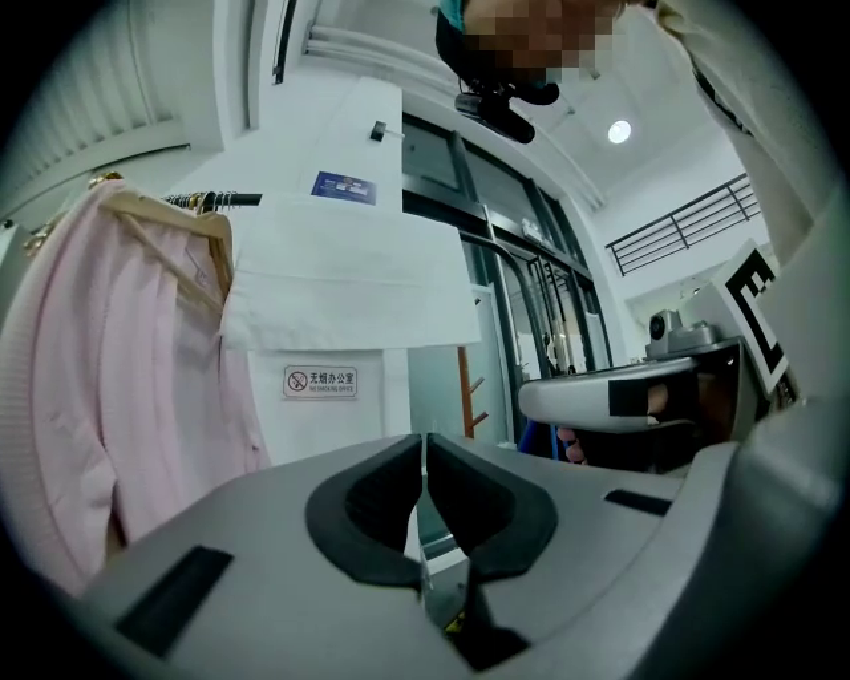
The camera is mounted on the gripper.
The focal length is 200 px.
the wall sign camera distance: 613 mm.
